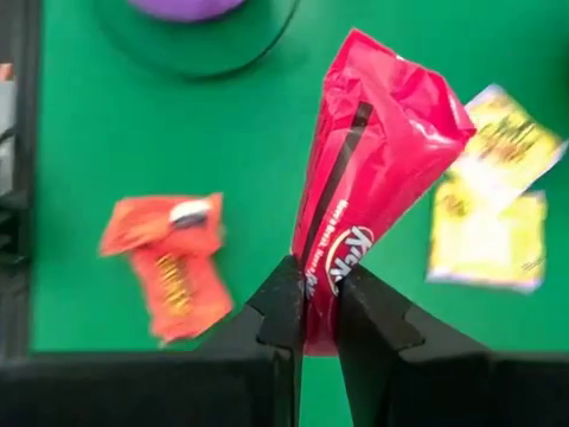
Between the red candy packet seen at [376, 154] and the spot at [134, 255], the one closer to the camera is the red candy packet seen at [376, 154].
Between the spot at [473, 312] and the spot at [192, 121], the one that comes first in depth is the spot at [473, 312].
The photo places the spot at [215, 279] at a depth of two hundred seventy-one millimetres.
From the viewpoint of this photo, the spot at [199, 284] is two hundred sixty-nine millimetres away.
The spot at [138, 281] appears at a camera distance of two hundred eighty-four millimetres.
